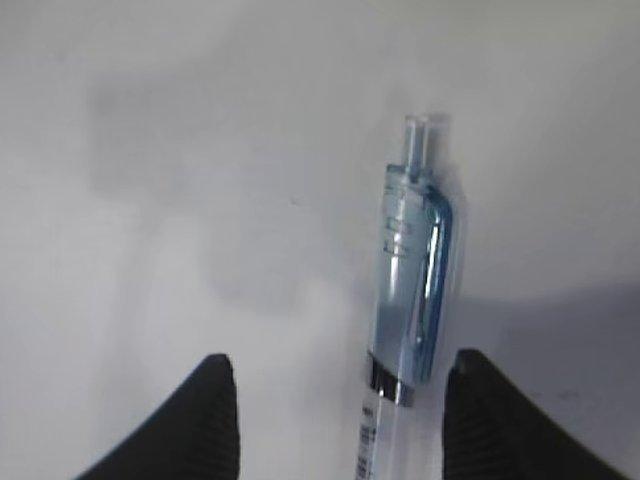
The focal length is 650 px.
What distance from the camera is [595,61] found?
0.139 m

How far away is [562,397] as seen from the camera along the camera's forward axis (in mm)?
145

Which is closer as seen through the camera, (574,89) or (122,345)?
(574,89)

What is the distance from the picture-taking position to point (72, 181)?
166 millimetres

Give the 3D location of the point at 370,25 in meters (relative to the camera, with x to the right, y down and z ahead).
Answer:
(0.012, -0.049, 0.149)

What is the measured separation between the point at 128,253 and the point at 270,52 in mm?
61

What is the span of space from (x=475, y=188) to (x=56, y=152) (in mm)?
104

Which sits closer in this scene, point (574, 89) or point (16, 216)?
point (574, 89)

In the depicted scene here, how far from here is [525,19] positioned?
142 mm

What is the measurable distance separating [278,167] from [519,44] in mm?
61

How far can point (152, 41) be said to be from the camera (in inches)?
6.27

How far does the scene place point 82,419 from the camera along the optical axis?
0.558ft

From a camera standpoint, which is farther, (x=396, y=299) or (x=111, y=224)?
(x=111, y=224)

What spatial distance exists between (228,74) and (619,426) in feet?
0.395

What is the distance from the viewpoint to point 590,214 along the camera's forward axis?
0.141m

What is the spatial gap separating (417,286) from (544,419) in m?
0.054

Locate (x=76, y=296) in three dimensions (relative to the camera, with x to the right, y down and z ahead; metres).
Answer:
(-0.062, 0.014, 0.168)

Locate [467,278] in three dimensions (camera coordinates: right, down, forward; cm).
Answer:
(3.4, 0.9, 14.8)

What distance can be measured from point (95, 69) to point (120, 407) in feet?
0.278

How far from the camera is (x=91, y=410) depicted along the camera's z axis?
0.169 metres

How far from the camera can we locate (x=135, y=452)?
85mm
